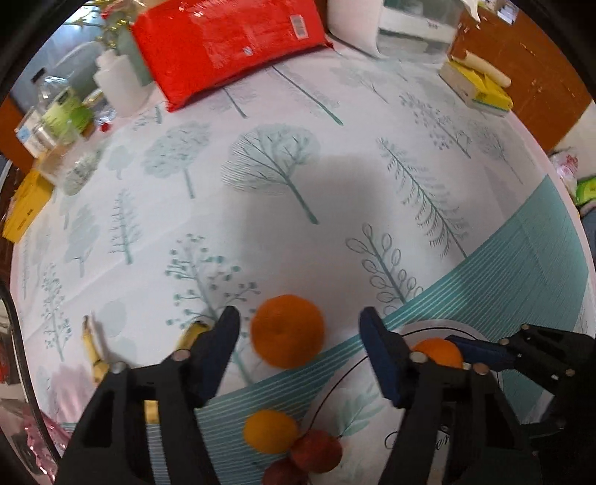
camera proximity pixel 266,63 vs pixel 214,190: pixel 214,190
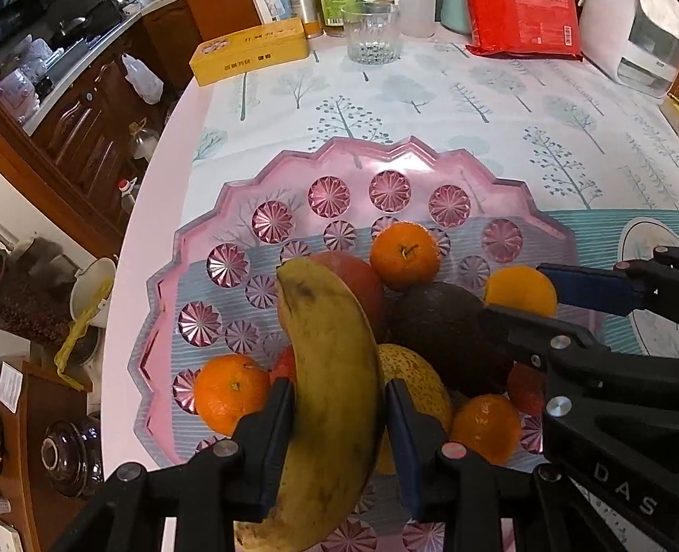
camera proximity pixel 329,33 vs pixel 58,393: pixel 329,33
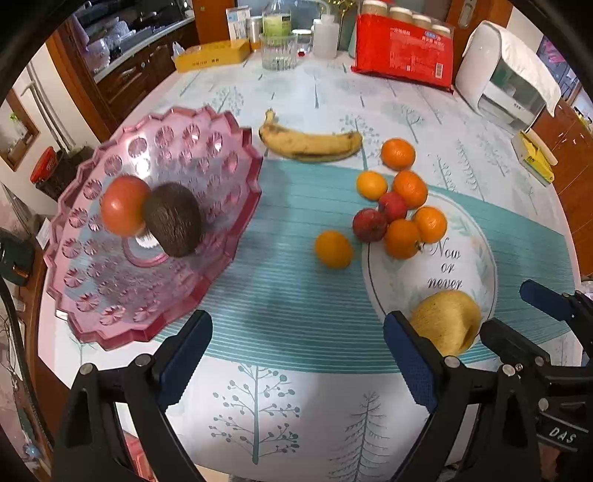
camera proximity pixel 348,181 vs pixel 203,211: pixel 203,211
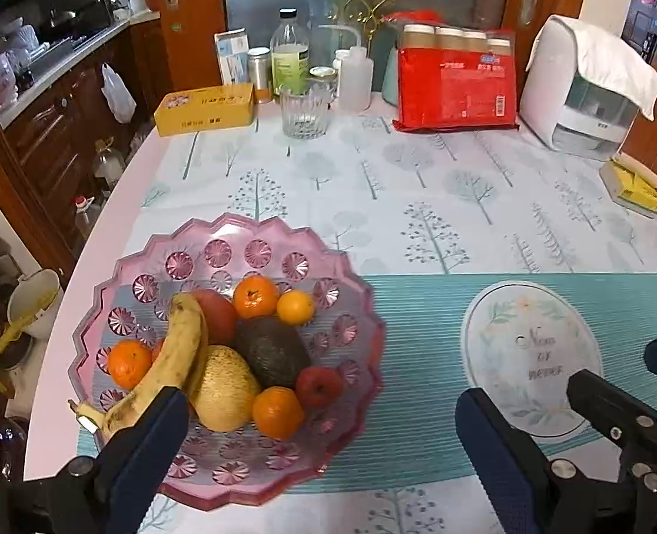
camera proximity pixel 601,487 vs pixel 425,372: pixel 601,487
